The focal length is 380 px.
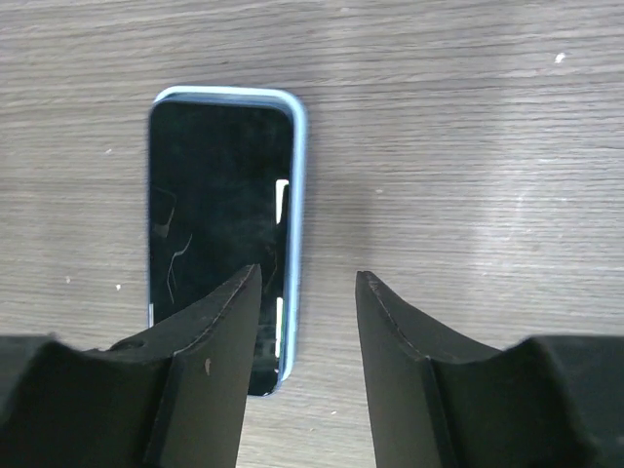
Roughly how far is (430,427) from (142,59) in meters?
0.20

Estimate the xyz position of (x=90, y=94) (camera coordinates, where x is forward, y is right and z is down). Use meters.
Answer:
(0.199, -0.117, -0.073)

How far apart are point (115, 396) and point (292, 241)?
0.443 feet

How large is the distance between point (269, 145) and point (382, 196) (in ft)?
0.19

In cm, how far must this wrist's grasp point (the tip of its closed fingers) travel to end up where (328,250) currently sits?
4.6

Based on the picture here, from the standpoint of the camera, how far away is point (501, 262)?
17.8 centimetres

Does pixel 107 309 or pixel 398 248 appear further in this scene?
pixel 107 309

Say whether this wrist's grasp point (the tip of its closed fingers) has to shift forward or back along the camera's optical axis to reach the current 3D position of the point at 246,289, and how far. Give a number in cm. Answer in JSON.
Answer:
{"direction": "back", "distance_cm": 2.9}

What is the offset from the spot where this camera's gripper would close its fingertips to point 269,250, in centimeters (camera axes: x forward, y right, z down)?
(3.2, -1.8, -1.0)

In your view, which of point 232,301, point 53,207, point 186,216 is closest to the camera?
point 232,301

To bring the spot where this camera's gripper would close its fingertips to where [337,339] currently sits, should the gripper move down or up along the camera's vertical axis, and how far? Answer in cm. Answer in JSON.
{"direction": "down", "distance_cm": 3.8}

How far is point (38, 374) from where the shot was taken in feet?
0.11

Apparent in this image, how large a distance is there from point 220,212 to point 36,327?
0.530 ft

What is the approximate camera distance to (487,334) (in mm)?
187

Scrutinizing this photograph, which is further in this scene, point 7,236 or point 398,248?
point 7,236

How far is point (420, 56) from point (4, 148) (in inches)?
9.10

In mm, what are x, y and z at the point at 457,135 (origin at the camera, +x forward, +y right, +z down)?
(169, 64, -44)

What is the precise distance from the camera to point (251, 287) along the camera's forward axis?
0.13 meters

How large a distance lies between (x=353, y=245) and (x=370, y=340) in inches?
3.30

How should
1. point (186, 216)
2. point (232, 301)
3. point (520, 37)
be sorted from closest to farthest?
point (232, 301) < point (520, 37) < point (186, 216)

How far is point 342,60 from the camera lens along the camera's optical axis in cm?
17.2

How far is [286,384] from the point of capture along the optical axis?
21.6 cm

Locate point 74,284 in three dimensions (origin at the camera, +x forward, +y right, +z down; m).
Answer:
(0.228, -0.144, 0.031)

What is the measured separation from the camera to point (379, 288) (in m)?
0.12

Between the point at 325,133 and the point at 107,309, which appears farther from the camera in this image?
the point at 107,309

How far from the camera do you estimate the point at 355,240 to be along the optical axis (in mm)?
189

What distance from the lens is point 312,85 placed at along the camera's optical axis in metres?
0.18
